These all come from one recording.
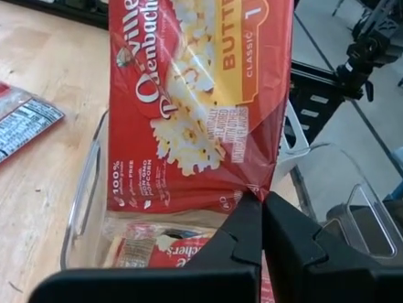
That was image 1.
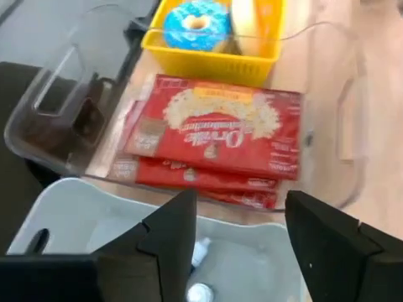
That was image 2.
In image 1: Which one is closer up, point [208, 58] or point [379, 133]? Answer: Point [208, 58].
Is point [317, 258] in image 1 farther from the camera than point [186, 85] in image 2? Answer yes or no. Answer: No.
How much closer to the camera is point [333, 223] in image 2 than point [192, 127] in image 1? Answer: 0.032 meters.
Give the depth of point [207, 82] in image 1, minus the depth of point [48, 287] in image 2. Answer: 0.064 meters.
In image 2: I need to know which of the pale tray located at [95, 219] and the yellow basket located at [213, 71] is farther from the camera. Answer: The yellow basket.
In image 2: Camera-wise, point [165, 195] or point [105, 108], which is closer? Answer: Point [165, 195].
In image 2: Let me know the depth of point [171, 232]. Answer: 0.068 meters.
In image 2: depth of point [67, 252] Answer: 0.240 meters.
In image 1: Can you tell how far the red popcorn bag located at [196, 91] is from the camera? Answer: 0.102 meters.
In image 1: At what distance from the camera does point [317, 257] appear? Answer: 0.058 meters.
